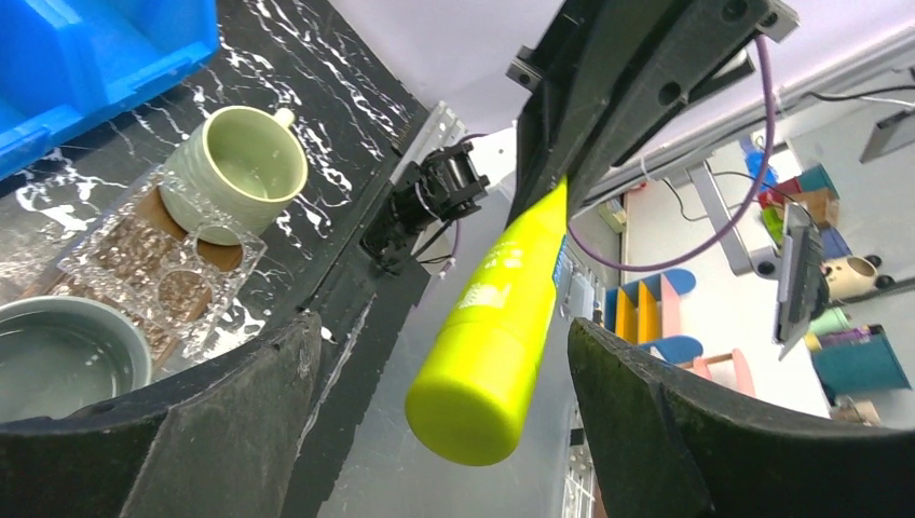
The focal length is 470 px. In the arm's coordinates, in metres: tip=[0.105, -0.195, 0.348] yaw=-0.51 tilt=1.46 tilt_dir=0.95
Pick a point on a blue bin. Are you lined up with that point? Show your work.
Blue bin: pixel (81, 89)
Where the gripper would land if lowered vertically: (441, 319)
Error right in the picture ≈ -0.122 m
Error up in the picture ≈ 0.225 m
Picture right, in the arm's axes = (cos(yaw), sin(yaw)) = (cos(-0.51), sin(-0.51)) = (0.873, -0.488)
Picture up, in the arm's axes = (-sin(yaw), cos(yaw)) = (0.488, 0.873)
Move = error right × picture right + error up × picture up = -0.122 × (0.873, -0.488) + 0.225 × (0.488, 0.873) = (0.003, 0.256) m
Target = tip + move = (0.105, -0.195) + (0.003, 0.256) = (0.108, 0.061) m
Length of the move = √(0.003² + 0.256²) = 0.256 m
Lined up (within 0.02 m)? 0.256 ≥ 0.02, so no
